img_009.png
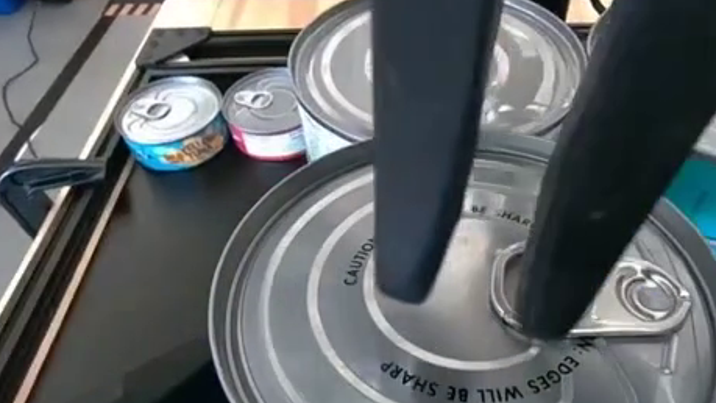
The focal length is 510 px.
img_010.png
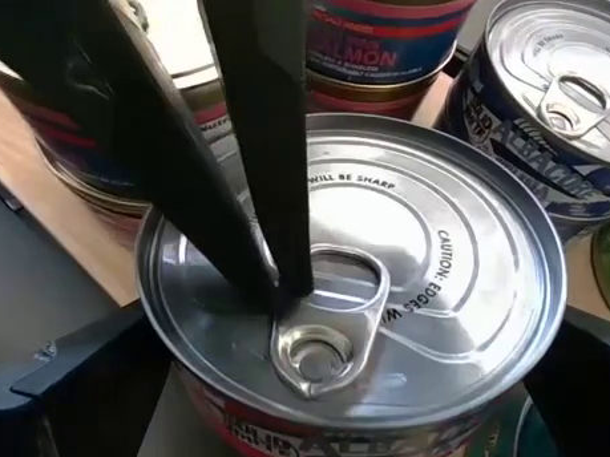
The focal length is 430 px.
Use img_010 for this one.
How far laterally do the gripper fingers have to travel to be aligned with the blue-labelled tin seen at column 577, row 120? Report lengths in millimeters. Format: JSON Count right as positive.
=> {"right_mm": 74}
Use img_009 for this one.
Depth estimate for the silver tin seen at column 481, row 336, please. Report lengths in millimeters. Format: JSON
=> {"estimate_mm": 81}
